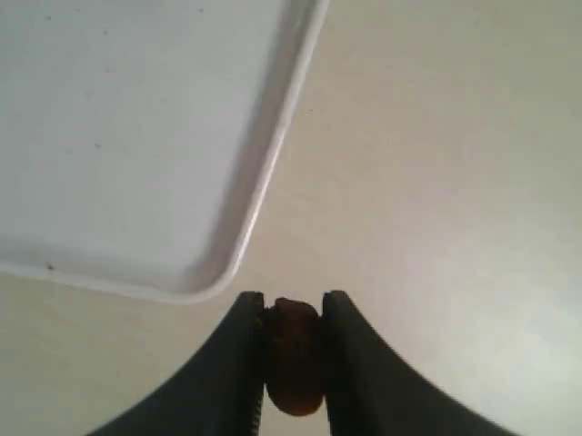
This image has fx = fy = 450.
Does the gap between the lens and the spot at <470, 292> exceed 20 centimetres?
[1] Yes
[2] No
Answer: [1] Yes
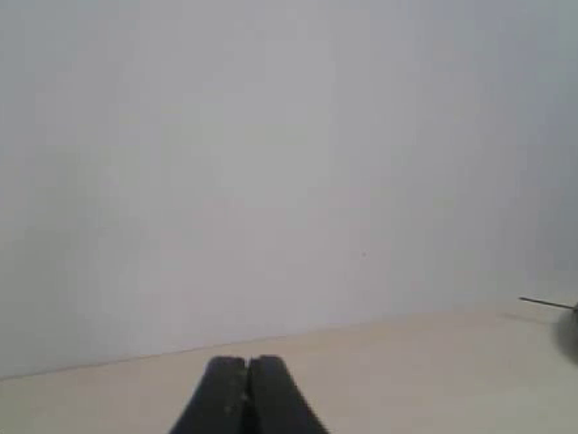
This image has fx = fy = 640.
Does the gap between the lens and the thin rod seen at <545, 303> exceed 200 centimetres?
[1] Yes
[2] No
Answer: [2] No
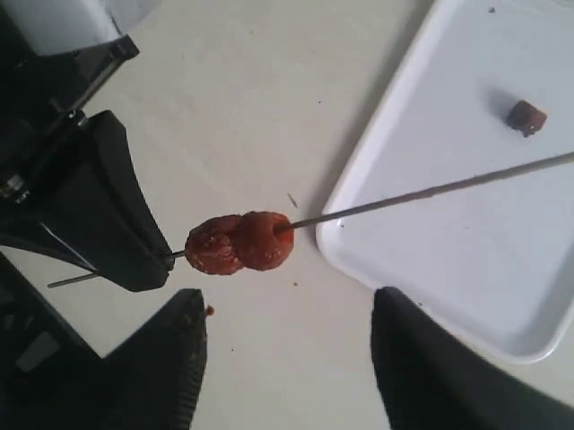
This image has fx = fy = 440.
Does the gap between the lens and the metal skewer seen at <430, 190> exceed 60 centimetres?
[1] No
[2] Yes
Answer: [1] No
